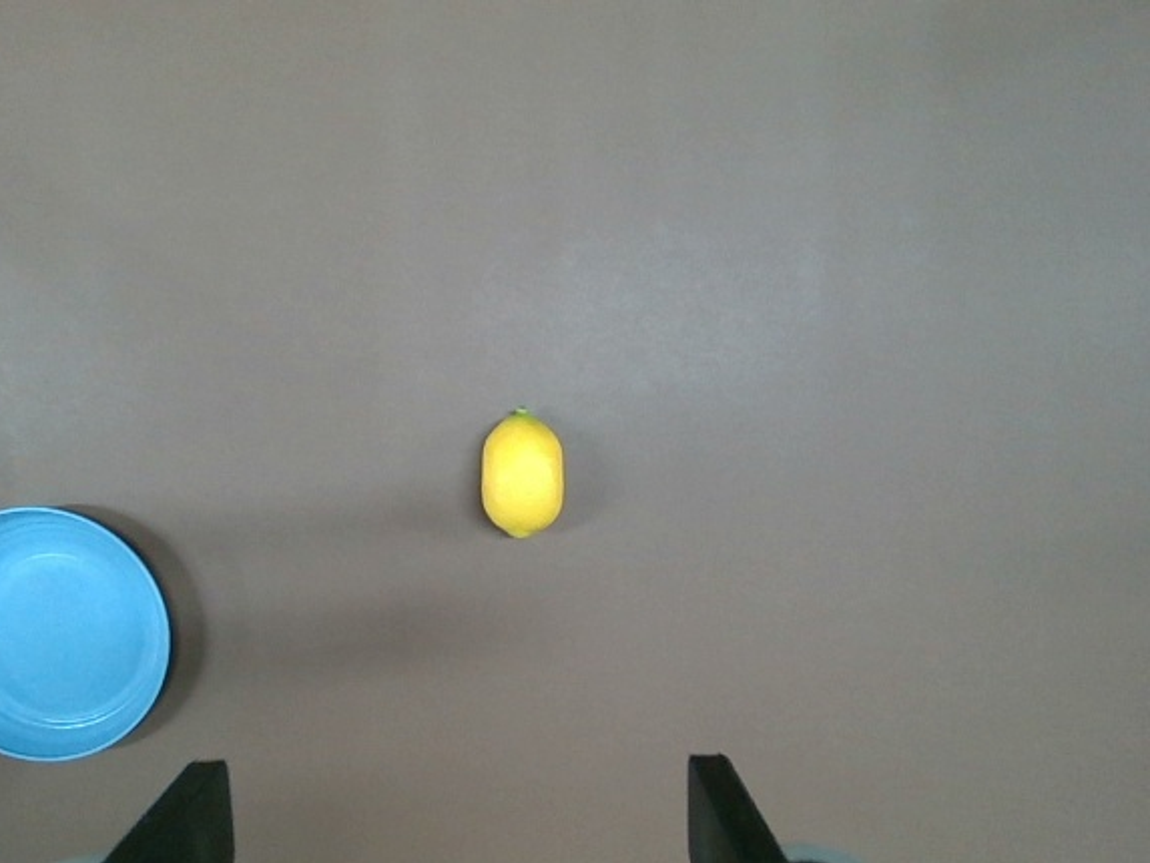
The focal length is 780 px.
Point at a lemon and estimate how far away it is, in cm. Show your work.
Pixel: (522, 480)
Edges: (522, 408), (522, 536)
Size in the image = 536 - 408 = 128 px
Physical size ≈ 9.2 cm
Distance from the camera = focal length × physical size / size in the image = 780 × 9.2 / 128 = 56.1 cm
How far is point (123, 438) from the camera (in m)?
0.593
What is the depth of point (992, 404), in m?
0.582
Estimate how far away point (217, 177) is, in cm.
57.4
